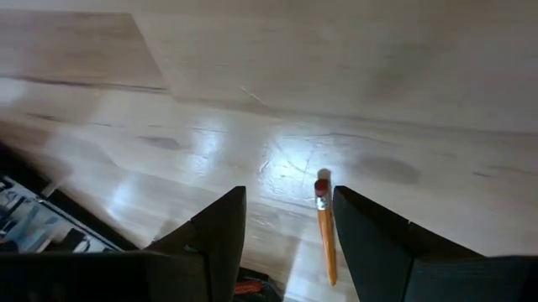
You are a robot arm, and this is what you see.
### The small red eraser — depth? Give it in centimetres.
14.6 cm

### How far do I need to slide sideways to line up with the small red eraser? Give it in centimetres.
Right: 1.7 cm

